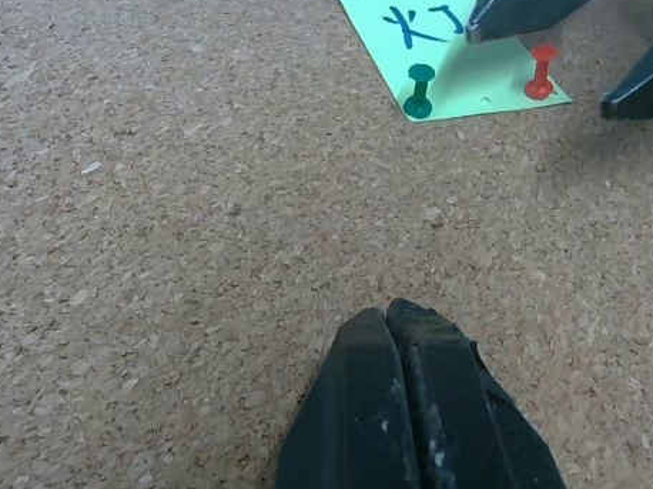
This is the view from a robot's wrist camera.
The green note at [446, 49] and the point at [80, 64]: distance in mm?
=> Straight-line distance, the green note at [446, 49] to the point at [80, 64]: 104 millimeters.
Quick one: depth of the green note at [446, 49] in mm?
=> The distance from the camera to the green note at [446, 49] is 172 millimeters.
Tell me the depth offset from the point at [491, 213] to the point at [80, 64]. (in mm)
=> Depth-wise, the point at [80, 64] exceeds the point at [491, 213] by 25 millimeters.
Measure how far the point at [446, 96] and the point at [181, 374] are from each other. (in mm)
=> The real-world distance between the point at [446, 96] and the point at [181, 374] is approximately 105 millimeters.
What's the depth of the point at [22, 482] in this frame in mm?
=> The point at [22, 482] has a depth from the camera of 84 millimeters.
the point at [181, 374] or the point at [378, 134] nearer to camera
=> When the point at [181, 374] and the point at [378, 134] are compared by distance to the camera, the closer is the point at [181, 374].
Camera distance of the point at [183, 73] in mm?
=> Relative to the camera, the point at [183, 73] sits at a depth of 154 millimeters.
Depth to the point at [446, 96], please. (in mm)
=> The z-distance from the camera to the point at [446, 96] is 157 millimeters.
